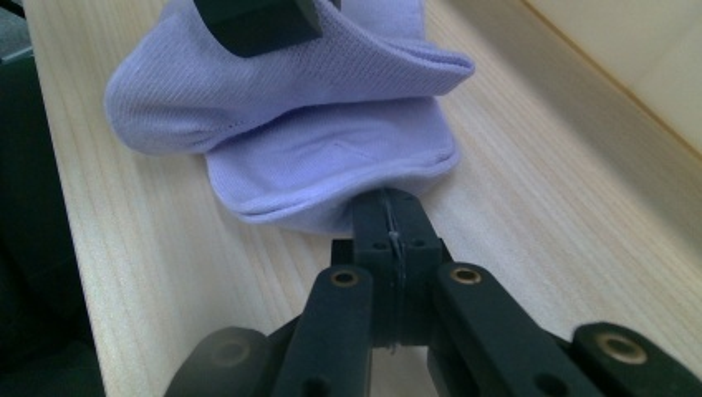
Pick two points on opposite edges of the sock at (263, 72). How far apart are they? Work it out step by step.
True size ≈ 9.4 cm
Opposite edges: (112, 79), (473, 64)
Size in the image = √((473 − 112)² + (79 − 64)²) = 361 px
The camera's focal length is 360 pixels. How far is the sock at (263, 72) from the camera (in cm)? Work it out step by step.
Depth = focal length × true size / size in the image = 360 × 9.4 / 361 = 9.4 cm
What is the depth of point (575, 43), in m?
0.136
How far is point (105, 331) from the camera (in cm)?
10.8
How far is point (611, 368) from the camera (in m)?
0.050
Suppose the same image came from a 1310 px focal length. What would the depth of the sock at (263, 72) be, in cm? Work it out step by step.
Depth = focal length × true size / size in the image = 1310 × 9.4 / 361 = 34.1 cm
